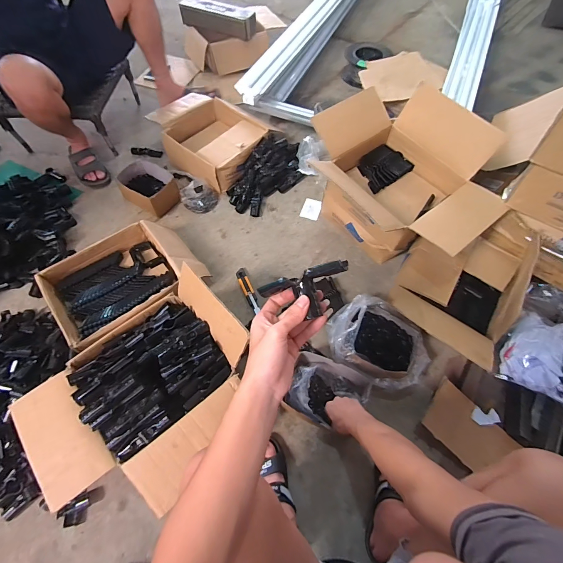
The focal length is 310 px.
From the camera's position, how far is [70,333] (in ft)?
2.71

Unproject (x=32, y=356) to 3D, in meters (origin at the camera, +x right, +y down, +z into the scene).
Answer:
(-0.673, 0.202, 0.843)

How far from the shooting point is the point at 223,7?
147.3 cm

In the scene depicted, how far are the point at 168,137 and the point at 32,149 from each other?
0.63 m

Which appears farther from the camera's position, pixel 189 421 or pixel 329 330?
pixel 329 330

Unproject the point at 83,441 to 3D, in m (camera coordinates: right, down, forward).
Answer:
(-0.442, 0.358, 0.698)

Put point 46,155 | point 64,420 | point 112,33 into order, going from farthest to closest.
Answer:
point 46,155 → point 112,33 → point 64,420

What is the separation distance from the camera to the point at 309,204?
121.0 cm

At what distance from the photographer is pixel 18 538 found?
0.70m

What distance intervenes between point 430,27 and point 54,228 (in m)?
2.18

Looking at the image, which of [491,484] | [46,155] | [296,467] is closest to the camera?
[491,484]

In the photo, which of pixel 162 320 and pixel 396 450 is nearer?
pixel 396 450

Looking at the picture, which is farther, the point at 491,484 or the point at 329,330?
the point at 329,330

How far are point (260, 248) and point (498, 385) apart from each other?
82.2 centimetres

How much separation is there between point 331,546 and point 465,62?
1741 millimetres

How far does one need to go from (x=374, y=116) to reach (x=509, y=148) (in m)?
0.56

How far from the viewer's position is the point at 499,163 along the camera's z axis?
116.5cm

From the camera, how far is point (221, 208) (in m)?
1.19

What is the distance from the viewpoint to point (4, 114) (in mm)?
1174

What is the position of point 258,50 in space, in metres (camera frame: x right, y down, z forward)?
(-0.113, -1.136, 1.534)

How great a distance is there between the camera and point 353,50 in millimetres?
1502

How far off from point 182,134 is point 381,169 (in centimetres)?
81.1

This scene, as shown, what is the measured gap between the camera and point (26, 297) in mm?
992
